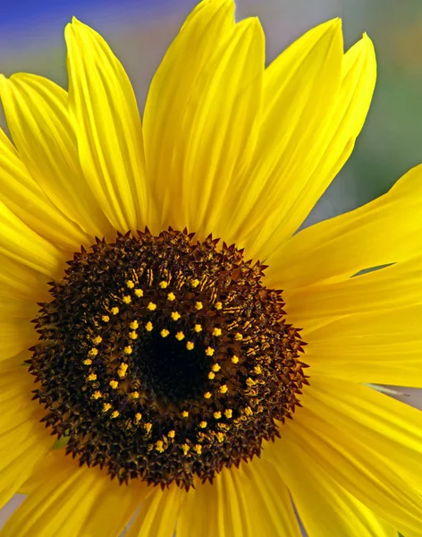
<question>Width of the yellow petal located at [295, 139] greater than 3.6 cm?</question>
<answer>No.</answer>
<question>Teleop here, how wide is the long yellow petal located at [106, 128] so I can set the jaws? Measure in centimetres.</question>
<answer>It measures about 1.2 cm.</answer>
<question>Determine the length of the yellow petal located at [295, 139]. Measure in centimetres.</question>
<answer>Probably 4.5 cm.</answer>
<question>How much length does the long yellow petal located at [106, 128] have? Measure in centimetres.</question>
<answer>Estimated 3.9 cm.</answer>
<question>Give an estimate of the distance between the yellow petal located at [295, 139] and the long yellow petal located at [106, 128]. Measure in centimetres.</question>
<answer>Close to 3.4 cm.</answer>
